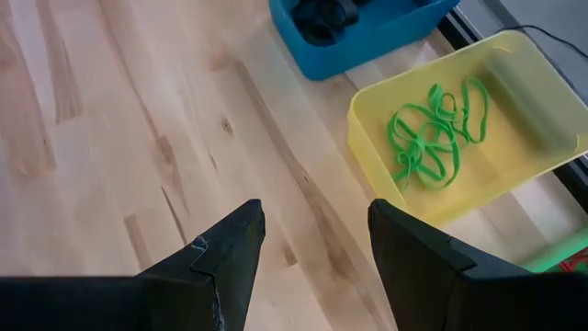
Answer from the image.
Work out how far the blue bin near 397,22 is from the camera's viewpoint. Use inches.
Approximately 11.1 inches.

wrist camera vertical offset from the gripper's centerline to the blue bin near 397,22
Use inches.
Up: 3.2 inches.

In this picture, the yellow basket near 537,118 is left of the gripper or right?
Right.

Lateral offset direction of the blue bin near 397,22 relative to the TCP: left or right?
Right.

